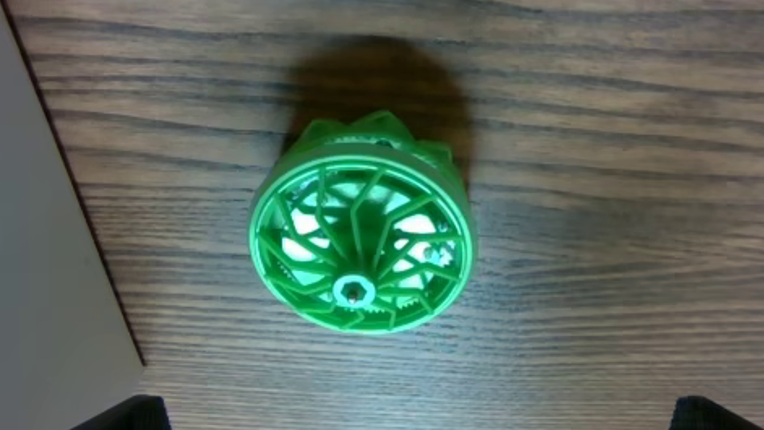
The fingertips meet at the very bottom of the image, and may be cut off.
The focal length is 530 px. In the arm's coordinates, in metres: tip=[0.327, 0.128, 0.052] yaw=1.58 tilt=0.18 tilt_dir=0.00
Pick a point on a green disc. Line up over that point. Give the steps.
Green disc: pixel (362, 234)
Going straight down, the gripper lands at: (411, 303)
Offset right in the image: about -0.010 m
Offset up in the image: about 0.019 m
Image right, in the arm's axes = (cos(yaw), sin(yaw)) = (cos(1.58), sin(1.58)) = (-0.009, 1.000)
Image up, in the arm's axes = (-sin(yaw), cos(yaw)) = (-1.000, -0.009)
Move = offset right * image right + offset up * image up = -0.010 * (-0.009, 1.000) + 0.019 * (-1.000, -0.009) = (-0.019, -0.010) m
Target = tip + move = (0.327, 0.128) + (-0.019, -0.010) = (0.308, 0.118) m
Length of the move = sqrt((-0.019)^2 + (-0.010)^2) = 0.021 m
Lined up to begin with (within 0.02 m)? 0.021 >= 0.02, so no
